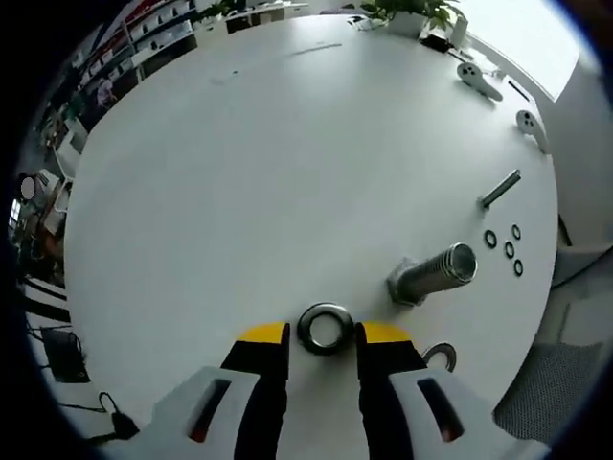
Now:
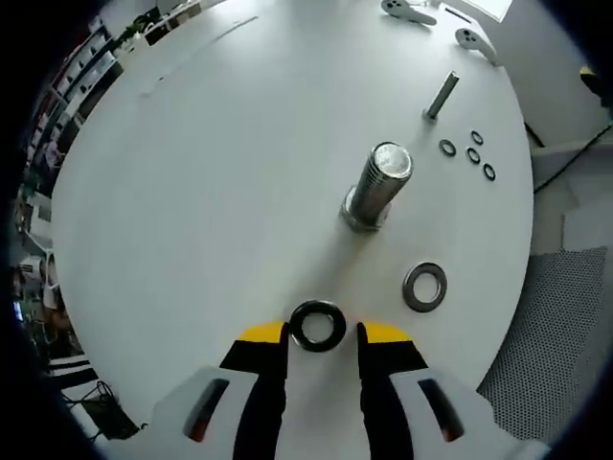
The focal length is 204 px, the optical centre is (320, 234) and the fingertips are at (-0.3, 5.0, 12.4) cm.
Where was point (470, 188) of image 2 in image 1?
[500, 280]
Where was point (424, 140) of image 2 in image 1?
[474, 227]
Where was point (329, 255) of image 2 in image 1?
[356, 302]
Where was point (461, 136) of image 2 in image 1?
[503, 229]
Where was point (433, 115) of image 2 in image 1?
[486, 204]
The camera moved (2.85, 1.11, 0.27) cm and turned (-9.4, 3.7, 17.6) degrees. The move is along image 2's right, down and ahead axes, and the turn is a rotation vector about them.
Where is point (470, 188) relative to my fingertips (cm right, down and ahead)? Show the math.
Match in image 1: (500, 280)
Lens distortion: too large to triangulate
Estimated depth ≈ 14.2 cm
Right of the camera ≈ 13.4 cm
Down from the camera ≈ -4.1 cm
From the fingertips = (right, down, depth) − fingertips = (13.4, -4.1, 14.2) − (-0.3, 5.0, 12.4) = (13.7, -9.1, 1.8) cm
Between the fingers? no
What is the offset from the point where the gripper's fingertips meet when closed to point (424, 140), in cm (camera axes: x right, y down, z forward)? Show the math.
Match in image 1: (474, 227)
Lens distortion: too large to triangulate
Estimated depth ≈ 15.1 cm
Right of the camera ≈ 9.3 cm
Down from the camera ≈ -8.4 cm
From the fingertips = (right, down, depth) − fingertips = (9.3, -8.4, 15.1) − (-0.3, 5.0, 12.4) = (9.6, -13.4, 2.7) cm
Between the fingers? no
